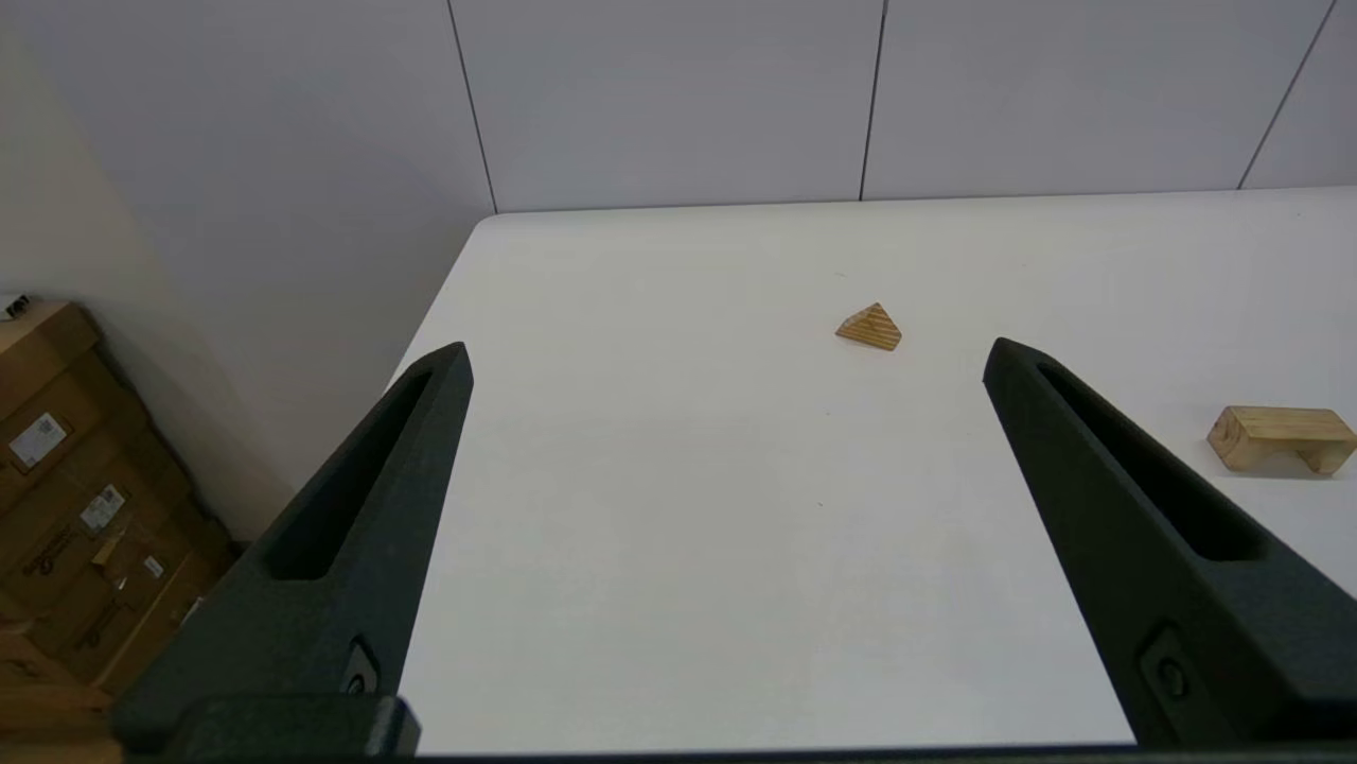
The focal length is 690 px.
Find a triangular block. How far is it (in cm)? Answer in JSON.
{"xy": [869, 327], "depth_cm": 54.5}
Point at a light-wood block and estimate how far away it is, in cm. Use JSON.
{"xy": [1255, 431], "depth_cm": 40.6}
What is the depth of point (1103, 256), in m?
0.626
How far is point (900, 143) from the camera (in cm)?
68.8
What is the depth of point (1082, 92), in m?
0.657
